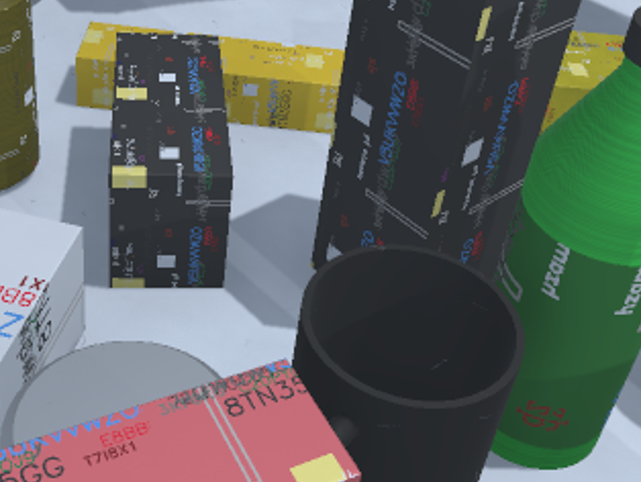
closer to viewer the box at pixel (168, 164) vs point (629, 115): point (629, 115)
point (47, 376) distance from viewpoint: 31.2 cm
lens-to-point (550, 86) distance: 45.6 cm
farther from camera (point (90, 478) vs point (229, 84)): point (229, 84)
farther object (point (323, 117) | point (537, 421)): point (323, 117)
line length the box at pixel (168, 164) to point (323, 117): 17.9 cm
